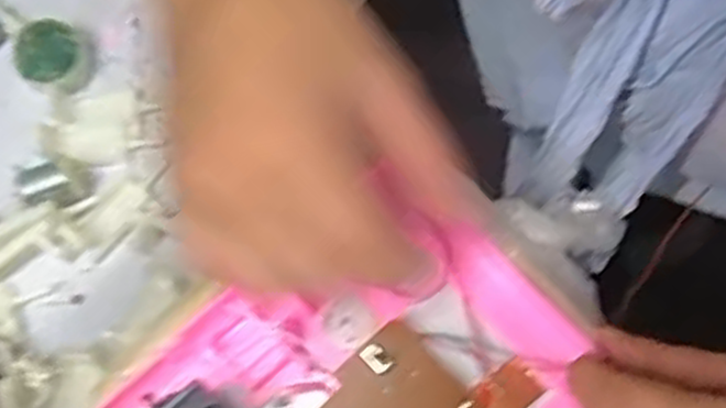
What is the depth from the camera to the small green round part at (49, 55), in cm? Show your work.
Edges: (12, 55), (94, 55)
Real size parallel to the image plane: about 3.9 cm
Size in pixels = 94 - 12 = 82 px
Focal length: about 860 px
Depth = focal length * real size / size in pixels = 860 * 3.9 / 82 = 40.9 cm
